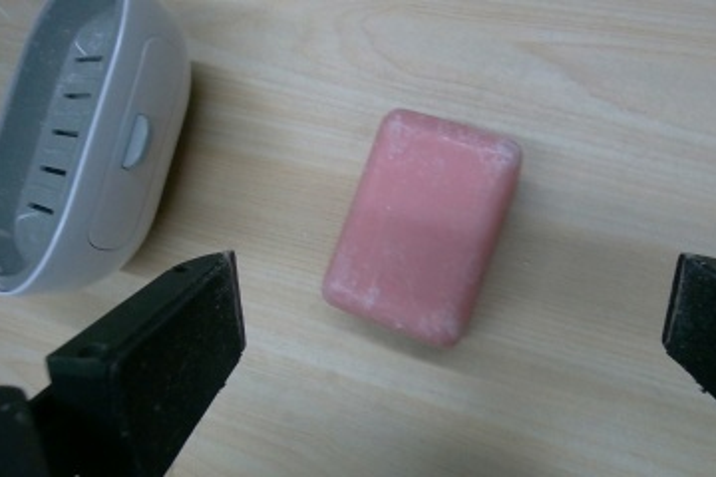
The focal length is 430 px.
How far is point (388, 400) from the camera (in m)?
0.17
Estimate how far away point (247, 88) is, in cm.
20.0
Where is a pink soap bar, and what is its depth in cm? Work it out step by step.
Position in the image: (422, 225)
Opposite edges: (387, 324), (460, 124)
Size in the image = sqrt((460 - 387)**2 + (324 - 124)**2) = 213 px
Actual size ~ 7.2 cm
Distance = focal length * actual size / size in the image = 430 * 7.2 / 213 = 14.5 cm
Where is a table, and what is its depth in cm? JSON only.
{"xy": [629, 90], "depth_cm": 16.8}
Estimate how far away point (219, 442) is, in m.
0.18
